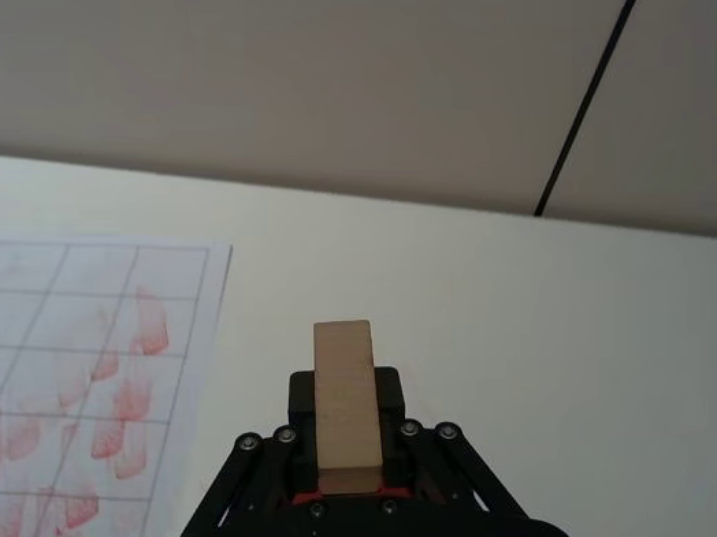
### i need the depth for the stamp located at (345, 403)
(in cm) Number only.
15.6

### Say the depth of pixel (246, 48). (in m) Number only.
0.266

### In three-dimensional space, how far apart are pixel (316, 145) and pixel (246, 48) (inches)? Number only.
2.6

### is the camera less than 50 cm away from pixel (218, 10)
yep

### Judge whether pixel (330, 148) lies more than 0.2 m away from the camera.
yep

